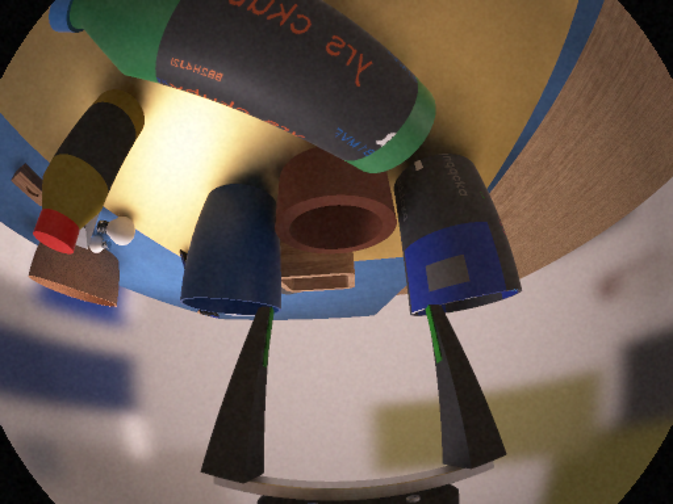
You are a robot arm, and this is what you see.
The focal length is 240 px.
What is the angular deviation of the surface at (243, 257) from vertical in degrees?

2

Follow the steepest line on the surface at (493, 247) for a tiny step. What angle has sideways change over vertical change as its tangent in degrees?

2

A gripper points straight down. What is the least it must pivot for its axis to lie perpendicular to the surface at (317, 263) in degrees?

90

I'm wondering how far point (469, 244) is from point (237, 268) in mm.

163

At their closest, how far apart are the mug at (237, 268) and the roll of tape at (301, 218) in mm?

6

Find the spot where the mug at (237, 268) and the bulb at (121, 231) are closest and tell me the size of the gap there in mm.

111

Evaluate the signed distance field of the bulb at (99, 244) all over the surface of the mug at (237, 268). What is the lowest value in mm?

214

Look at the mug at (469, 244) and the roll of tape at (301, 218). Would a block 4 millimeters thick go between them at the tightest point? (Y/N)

Y

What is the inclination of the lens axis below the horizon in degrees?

22

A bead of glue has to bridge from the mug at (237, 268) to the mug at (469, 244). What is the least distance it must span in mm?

106

